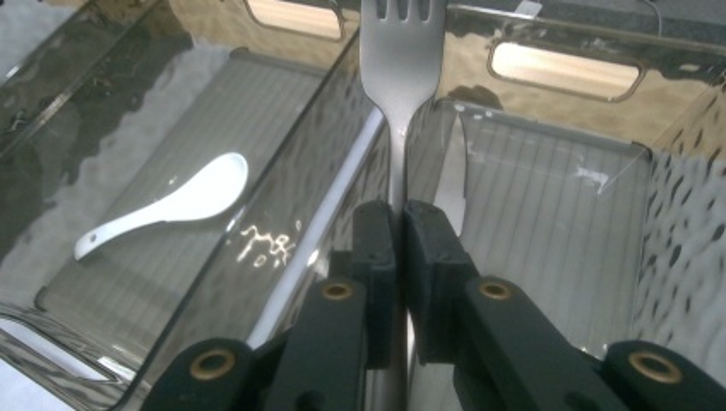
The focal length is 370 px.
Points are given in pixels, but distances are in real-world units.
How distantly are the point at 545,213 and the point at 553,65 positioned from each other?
0.091 m

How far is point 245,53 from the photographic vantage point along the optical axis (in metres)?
0.332

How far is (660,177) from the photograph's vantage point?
22.3cm

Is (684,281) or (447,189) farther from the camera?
(447,189)

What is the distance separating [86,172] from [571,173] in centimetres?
32.4

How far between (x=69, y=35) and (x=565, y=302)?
1.200ft

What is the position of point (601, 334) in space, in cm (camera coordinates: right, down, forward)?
(12.8, 6.9, 19.8)

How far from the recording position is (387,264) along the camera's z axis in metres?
0.067

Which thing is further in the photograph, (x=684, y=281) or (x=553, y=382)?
(x=684, y=281)

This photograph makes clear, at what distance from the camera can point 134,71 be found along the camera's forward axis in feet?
0.847

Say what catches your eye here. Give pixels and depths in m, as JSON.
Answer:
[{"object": "fork", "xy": [399, 60], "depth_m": 0.092}]

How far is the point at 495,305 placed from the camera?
0.064 metres

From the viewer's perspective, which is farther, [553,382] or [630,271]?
[630,271]

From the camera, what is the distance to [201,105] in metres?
0.310

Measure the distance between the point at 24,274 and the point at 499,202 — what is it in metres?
0.307

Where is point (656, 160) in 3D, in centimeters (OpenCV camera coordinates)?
(18.8, -2.9, 23.6)

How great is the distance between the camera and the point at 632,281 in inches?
8.24

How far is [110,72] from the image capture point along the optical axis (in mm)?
243
